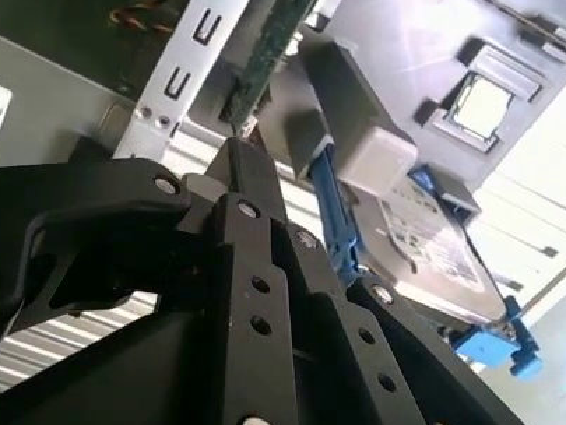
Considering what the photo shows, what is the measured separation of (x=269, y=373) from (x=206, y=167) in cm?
33.2

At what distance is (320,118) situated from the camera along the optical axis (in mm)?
361

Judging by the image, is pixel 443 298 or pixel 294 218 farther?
pixel 294 218

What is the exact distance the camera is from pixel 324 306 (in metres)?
0.100

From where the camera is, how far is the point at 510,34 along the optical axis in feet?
1.167

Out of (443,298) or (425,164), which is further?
(425,164)

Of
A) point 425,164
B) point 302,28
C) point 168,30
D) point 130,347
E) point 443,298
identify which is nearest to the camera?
point 130,347

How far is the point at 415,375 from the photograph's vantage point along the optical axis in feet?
0.347

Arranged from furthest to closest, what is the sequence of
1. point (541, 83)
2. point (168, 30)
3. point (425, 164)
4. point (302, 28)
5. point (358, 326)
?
point (425, 164) → point (541, 83) → point (302, 28) → point (168, 30) → point (358, 326)

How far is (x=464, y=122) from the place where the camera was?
37.6 cm

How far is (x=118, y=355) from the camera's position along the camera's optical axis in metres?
0.072

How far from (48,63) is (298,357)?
15.4 cm

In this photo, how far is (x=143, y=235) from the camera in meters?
0.105

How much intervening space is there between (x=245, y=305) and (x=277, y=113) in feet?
0.981

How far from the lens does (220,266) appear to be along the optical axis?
94mm

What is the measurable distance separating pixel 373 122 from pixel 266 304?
164mm

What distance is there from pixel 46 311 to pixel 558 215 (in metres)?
0.438

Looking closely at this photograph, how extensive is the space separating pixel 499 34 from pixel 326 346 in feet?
1.052

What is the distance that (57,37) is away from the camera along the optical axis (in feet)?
0.693

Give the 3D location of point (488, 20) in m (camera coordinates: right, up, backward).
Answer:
(0.126, 0.119, -0.349)

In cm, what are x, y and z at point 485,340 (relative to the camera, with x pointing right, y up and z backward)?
(9.9, -6.3, -28.7)

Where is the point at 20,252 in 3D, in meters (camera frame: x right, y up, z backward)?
(-0.037, -0.006, -0.074)

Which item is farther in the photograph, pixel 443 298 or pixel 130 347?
pixel 443 298
